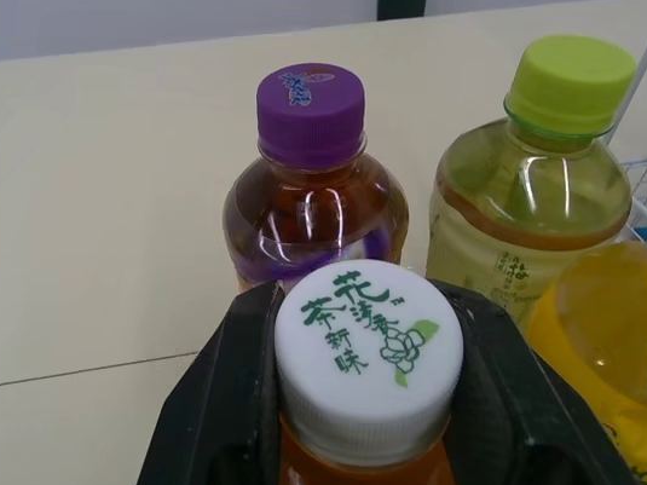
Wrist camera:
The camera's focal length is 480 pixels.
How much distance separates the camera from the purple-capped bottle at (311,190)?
13.6 cm
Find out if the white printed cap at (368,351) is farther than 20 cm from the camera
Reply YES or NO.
NO
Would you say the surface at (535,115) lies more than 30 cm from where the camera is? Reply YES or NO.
NO
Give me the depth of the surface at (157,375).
24.2 cm
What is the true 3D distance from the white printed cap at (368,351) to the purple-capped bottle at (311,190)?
7.2 cm
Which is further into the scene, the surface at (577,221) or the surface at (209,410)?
the surface at (577,221)
